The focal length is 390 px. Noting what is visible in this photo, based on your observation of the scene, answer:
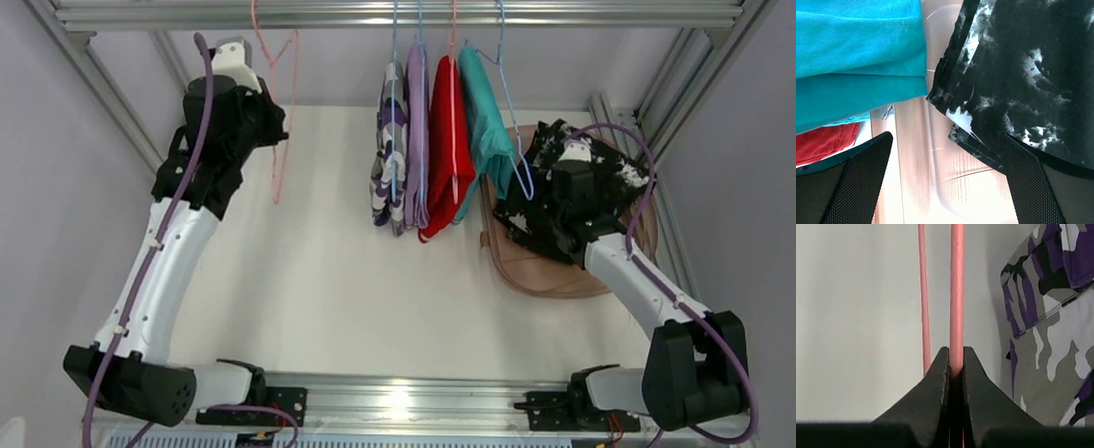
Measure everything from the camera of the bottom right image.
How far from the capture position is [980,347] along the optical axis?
532mm

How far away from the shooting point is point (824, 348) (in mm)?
493

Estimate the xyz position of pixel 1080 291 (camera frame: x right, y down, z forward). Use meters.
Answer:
(0.127, -0.041, 0.352)

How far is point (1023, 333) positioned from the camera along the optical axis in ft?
1.525

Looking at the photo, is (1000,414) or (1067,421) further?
(1067,421)

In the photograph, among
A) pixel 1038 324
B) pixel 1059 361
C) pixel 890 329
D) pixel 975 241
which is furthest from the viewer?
pixel 975 241

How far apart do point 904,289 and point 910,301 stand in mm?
20

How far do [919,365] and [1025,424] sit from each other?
43.5 cm

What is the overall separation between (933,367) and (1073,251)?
27.4 cm

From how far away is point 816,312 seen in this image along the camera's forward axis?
505mm

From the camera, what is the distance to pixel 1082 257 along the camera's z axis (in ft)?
1.108

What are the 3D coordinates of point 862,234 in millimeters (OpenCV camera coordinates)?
(-119, -148, 555)

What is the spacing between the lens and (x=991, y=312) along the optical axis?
55.2 centimetres

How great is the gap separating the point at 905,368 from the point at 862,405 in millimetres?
70

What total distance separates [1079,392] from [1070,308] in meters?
0.083

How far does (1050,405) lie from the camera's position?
1.225 ft

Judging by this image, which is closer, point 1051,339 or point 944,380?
point 944,380

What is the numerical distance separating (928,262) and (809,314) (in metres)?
0.180

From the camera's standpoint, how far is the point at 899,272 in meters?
0.546

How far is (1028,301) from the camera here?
437 millimetres

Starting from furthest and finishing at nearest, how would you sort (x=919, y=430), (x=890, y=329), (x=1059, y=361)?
(x=890, y=329)
(x=1059, y=361)
(x=919, y=430)

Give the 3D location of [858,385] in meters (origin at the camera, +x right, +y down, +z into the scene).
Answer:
(-0.106, 0.060, 0.486)

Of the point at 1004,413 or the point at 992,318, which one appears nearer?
the point at 1004,413
